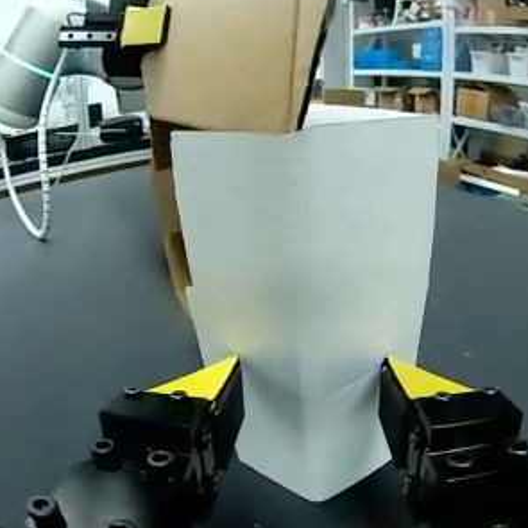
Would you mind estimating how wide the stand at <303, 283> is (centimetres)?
7.5
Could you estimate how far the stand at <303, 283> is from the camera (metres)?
0.085
